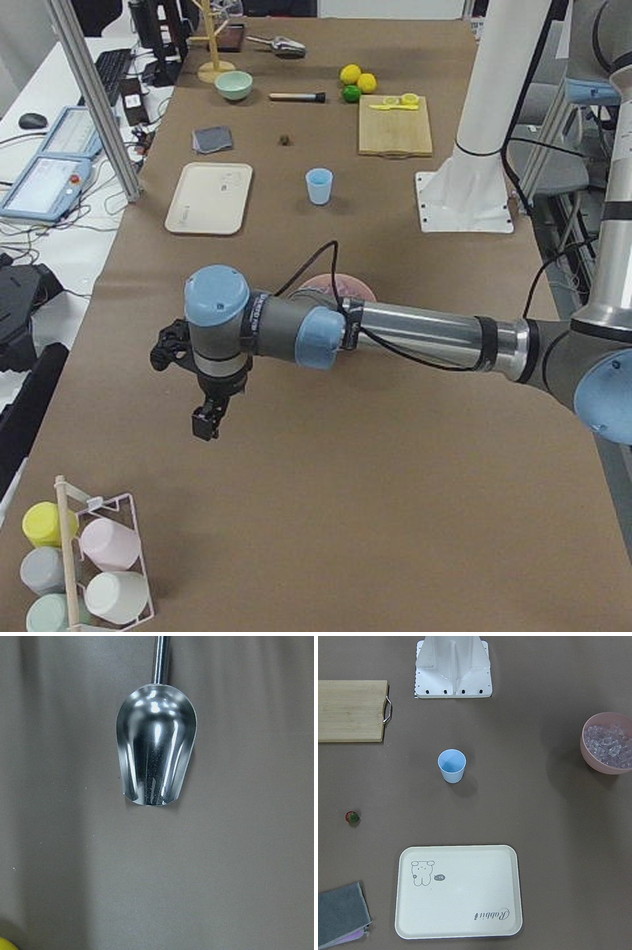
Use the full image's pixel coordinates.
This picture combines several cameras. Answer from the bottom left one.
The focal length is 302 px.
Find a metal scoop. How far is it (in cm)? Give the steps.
Position in the image: (156, 754)
Edge pixels: (116, 721), (196, 721)
Size in pixels = 196 - 116 = 80 px
Actual size ≈ 9.4 cm
Depth = focal length * actual size / size in pixels = 302 * 9.4 / 80 = 35.5 cm
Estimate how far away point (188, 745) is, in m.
0.362
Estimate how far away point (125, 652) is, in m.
0.399
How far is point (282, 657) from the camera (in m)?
0.393
